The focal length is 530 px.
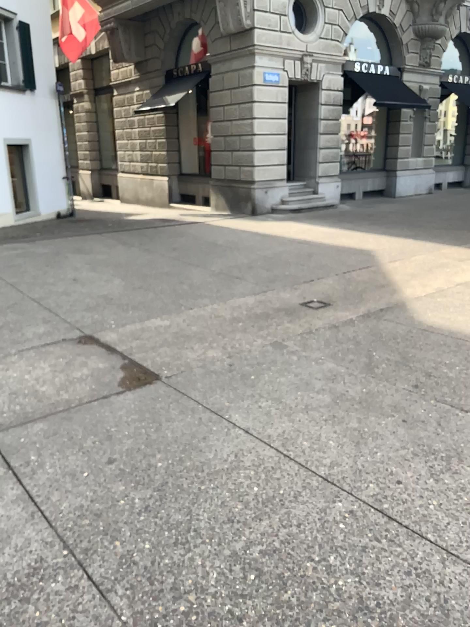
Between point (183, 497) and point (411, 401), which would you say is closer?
point (183, 497)

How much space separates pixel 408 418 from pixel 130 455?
1.56m

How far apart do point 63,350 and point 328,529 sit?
8.69 feet

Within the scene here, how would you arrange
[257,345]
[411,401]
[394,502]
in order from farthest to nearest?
1. [257,345]
2. [411,401]
3. [394,502]

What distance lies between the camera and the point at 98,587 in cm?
190

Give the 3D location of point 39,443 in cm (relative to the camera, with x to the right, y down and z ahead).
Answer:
(-104, 73, 282)

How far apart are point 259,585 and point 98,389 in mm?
1899

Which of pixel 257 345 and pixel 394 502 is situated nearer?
pixel 394 502

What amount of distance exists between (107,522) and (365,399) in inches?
67.7

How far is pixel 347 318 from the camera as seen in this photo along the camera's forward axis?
472 cm

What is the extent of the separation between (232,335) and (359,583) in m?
2.64

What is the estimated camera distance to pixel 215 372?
369 cm

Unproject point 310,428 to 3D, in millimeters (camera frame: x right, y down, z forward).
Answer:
(426, 676, 2918)

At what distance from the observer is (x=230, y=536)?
2125mm

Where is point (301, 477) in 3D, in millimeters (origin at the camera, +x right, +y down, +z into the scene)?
(317, 806, 2484)

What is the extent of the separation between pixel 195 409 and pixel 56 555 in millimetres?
1260

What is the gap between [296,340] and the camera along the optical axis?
4246 millimetres

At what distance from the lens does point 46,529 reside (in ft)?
7.18

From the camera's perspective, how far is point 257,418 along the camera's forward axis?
3.04m

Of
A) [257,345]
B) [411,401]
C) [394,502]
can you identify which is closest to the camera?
[394,502]

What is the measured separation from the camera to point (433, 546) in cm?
205

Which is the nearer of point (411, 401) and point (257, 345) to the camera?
point (411, 401)

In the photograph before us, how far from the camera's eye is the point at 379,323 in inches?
181
